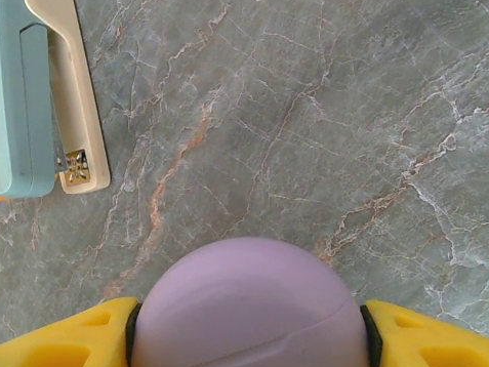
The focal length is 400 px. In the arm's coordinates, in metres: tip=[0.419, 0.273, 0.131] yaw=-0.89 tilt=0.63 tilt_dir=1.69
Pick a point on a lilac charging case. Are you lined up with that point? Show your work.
Lilac charging case: at (249, 333)
Where the gripper would land if lowered vertically: (256, 321)
Gap right in the picture ≈ 0.010 m
Gap up in the picture ≈ 0.009 m (measured in the arm's xy plane; from this camera angle, the point appears below the landing spot)
Picture right, in the arm's axes = (cos(yaw), sin(yaw)) = (cos(-0.89), sin(-0.89)) = (0.629, -0.777)
Picture up, in the arm's axes = (-sin(yaw), cos(yaw)) = (0.777, 0.629)
Move = gap right * picture right + gap up * picture up = 0.010 * (0.629, -0.777) + 0.009 * (0.777, 0.629) = (0.013, -0.002) m
Target = tip + move = (0.419, 0.273) + (0.013, -0.002) = (0.432, 0.271) m
Length of the move = sqrt(0.013^2 + (-0.002)^2) = 0.013 m
Lined up (within 0.02 m)? 0.013 < 0.02, so yes
